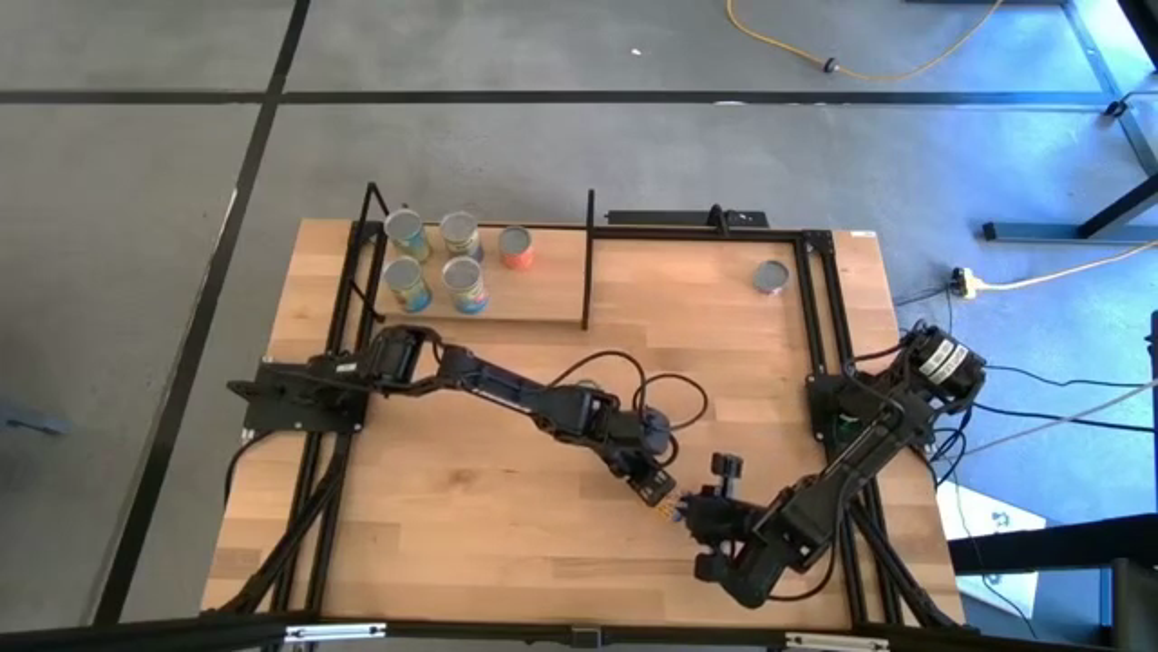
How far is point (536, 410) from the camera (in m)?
0.768
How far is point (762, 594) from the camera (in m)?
0.709
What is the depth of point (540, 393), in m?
0.777
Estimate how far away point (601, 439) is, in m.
0.808
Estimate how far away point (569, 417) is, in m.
0.786
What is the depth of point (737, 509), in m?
0.807
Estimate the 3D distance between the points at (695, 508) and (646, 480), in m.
0.093
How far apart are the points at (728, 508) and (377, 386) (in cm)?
50.3
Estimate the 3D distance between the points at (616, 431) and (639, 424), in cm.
4.7
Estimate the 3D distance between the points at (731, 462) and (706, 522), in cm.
10.5
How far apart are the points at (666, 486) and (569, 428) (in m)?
0.186
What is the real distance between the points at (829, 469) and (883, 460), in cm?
6.0
